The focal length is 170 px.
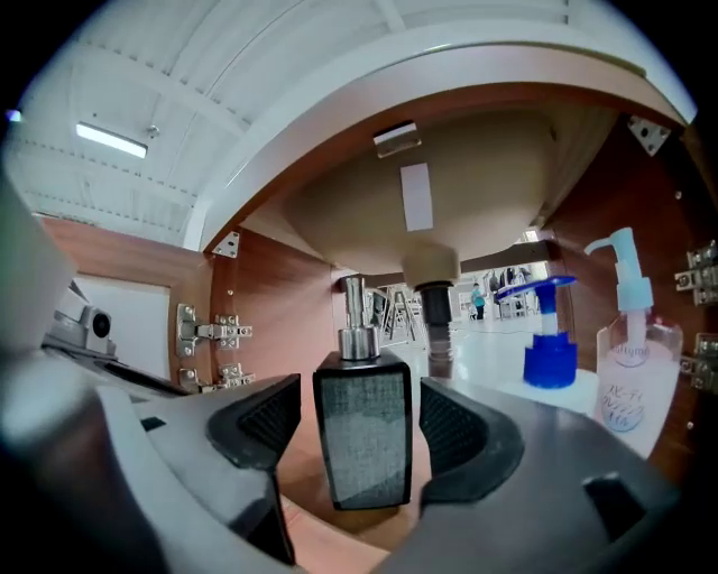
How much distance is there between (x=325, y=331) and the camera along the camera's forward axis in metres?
0.406

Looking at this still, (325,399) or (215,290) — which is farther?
(215,290)

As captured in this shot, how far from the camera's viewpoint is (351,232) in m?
0.185

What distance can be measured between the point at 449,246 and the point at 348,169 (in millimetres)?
132

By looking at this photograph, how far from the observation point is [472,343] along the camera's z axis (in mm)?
1414

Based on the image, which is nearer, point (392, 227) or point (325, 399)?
point (325, 399)

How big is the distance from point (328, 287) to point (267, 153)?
347 mm

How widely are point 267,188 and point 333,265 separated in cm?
36.9

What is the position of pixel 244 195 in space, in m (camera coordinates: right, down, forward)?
(-0.098, -0.085, 0.117)

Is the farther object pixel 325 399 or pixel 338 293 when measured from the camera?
pixel 338 293

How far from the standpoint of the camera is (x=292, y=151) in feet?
0.287

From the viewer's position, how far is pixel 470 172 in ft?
0.358

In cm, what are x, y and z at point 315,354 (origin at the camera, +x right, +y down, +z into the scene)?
(-9.6, 13.4, 36.2)

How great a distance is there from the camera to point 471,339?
161.9cm

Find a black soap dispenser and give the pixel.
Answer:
(362, 438)

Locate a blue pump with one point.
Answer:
(549, 362)

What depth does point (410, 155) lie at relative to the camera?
0.117m

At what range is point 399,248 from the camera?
7.36 inches

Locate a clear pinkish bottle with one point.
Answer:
(637, 381)

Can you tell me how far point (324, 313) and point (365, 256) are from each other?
0.779 ft

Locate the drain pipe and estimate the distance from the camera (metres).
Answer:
[434,295], 0.192 metres
